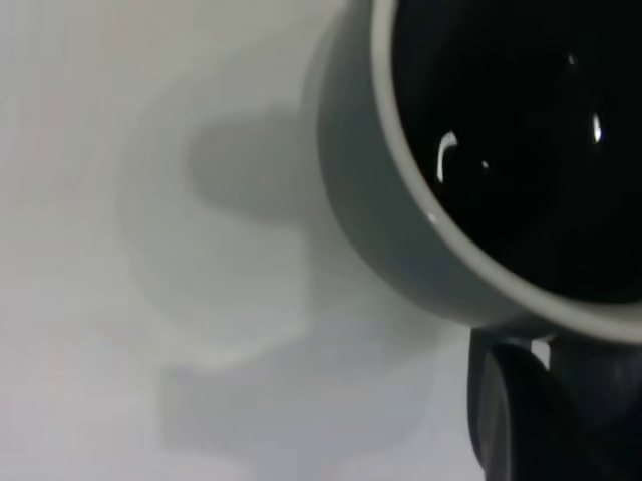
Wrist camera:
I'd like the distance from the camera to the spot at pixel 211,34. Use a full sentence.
The camera sees the spot at pixel 211,34 at a depth of 0.190 metres.
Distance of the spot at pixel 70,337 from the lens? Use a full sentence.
In camera coordinates, the spot at pixel 70,337 has a depth of 0.197 metres.
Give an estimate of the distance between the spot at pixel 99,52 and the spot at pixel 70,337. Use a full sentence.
The distance separating the spot at pixel 99,52 and the spot at pixel 70,337 is roughly 0.090 metres.
